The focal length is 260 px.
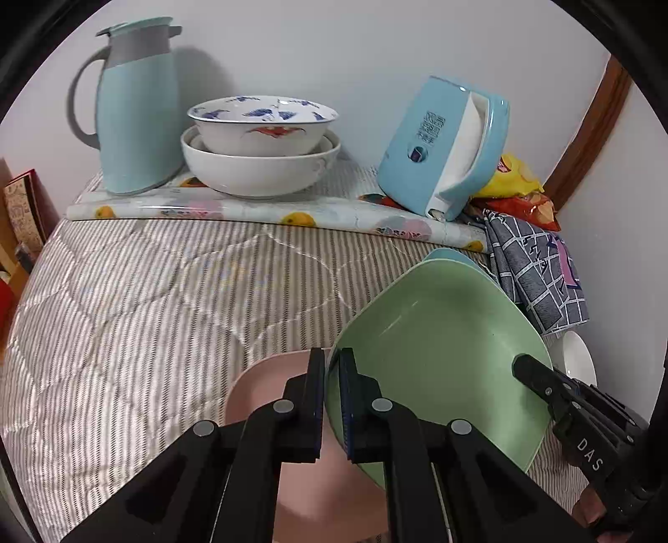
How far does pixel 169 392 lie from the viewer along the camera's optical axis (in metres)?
0.16

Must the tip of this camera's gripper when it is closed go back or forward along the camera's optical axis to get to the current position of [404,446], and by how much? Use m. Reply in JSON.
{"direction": "back", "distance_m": 0.070}

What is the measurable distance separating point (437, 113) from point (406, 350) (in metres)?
0.28

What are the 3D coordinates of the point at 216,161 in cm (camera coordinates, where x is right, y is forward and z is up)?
(-10.6, 20.1, 12.0)

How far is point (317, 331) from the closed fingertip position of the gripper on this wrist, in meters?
0.09

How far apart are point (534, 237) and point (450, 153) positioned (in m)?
0.20

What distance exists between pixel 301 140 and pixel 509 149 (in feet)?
1.54

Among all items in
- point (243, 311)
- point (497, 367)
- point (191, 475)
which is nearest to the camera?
point (191, 475)

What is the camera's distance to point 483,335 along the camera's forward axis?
0.16 metres

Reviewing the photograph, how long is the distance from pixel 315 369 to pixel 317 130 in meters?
0.24

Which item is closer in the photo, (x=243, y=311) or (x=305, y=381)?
(x=305, y=381)

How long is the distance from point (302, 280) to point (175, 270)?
0.13 meters

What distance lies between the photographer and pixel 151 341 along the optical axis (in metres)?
0.17

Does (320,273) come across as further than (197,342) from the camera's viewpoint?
Yes

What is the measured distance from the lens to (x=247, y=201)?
0.840ft

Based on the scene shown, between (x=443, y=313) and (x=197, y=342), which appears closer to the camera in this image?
(x=443, y=313)

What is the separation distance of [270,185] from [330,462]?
25.1 centimetres

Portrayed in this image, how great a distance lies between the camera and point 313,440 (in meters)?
0.07

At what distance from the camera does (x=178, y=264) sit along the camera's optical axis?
219 millimetres

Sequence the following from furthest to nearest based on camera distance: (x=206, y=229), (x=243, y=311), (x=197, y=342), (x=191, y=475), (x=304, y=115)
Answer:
(x=304, y=115) → (x=206, y=229) → (x=243, y=311) → (x=197, y=342) → (x=191, y=475)

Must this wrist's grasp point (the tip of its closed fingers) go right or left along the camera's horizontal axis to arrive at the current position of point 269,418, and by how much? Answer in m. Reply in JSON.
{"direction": "left", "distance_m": 0.019}

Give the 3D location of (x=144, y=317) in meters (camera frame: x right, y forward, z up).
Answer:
(-0.164, 0.182, -0.024)

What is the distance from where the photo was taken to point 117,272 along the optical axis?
194 millimetres

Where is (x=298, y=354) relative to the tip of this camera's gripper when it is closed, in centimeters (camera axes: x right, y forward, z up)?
(-2.1, 4.1, -1.0)

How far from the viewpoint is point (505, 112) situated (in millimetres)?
176

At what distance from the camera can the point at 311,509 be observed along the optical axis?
0.429 feet

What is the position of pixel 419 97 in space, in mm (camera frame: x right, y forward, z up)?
(119, 253, 255)
